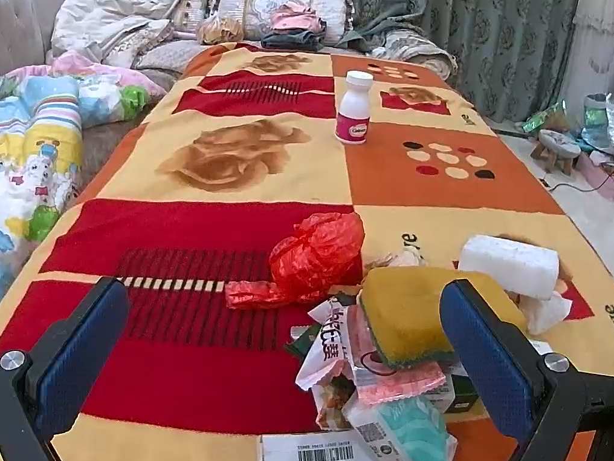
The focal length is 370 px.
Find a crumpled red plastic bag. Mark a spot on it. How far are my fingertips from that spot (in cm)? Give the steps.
Where the fingertips would meet: pixel (284, 278), depth ~ 13.1 cm
Crumpled red plastic bag: pixel (310, 258), depth ~ 28.7 cm
Forward = object depth - fingertip depth = 28.7 - 13.1 = 15.6 cm
Right of the fingertips ~ 2.1 cm
Down from the fingertips ~ 2.6 cm
Total distance = sqrt(forward**2 + right**2 + down**2) = sqrt(15.6**2 + 2.1**2 + 2.6**2) = 16.0 cm
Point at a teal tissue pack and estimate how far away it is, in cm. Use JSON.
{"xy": [413, 445], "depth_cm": 15.1}
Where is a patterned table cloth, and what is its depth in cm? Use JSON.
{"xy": [193, 402], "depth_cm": 21.4}
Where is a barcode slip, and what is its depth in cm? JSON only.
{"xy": [320, 455], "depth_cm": 16.3}
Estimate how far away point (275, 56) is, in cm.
101.3
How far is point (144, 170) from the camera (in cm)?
45.9
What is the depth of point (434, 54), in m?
1.280
